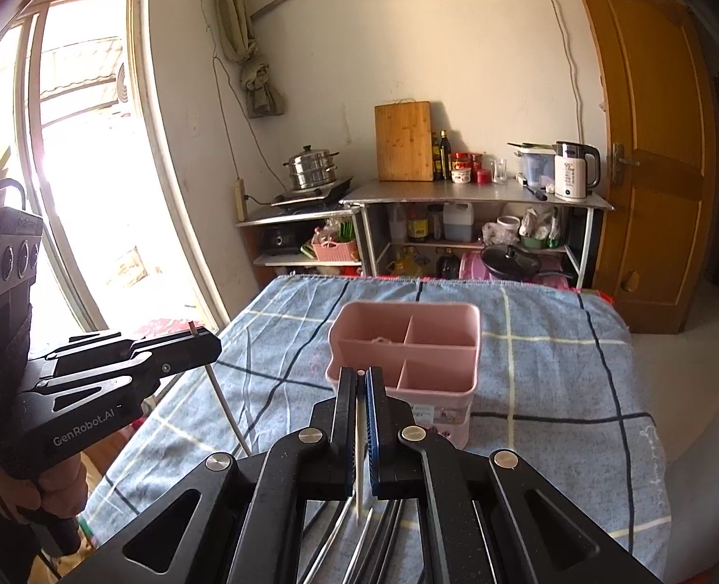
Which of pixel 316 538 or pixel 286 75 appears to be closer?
pixel 316 538

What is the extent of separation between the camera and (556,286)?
112.2 cm

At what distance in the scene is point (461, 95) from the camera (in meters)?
1.209

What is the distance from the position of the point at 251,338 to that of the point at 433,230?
1257mm

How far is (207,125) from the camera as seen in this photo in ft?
4.004

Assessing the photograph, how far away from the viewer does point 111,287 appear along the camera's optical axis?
285.3 centimetres

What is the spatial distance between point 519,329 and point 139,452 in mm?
650

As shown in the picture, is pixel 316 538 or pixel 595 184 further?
pixel 595 184

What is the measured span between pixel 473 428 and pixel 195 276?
151.6cm

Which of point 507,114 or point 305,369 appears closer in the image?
point 305,369

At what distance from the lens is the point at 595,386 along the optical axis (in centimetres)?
29.6

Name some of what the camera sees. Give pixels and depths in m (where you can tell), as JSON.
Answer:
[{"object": "pale chopstick", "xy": [359, 500]}, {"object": "pink divided utensil basket", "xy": [448, 361], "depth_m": 0.277}]

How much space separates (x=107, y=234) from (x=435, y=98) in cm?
351.3

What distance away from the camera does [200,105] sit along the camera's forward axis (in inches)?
45.09

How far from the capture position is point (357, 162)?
5.297 ft

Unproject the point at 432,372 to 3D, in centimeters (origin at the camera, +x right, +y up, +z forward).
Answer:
(7.4, -8.2, 28.9)

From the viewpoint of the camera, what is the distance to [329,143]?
160.3 centimetres

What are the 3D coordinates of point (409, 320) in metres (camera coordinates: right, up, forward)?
(0.055, -0.031, 0.323)
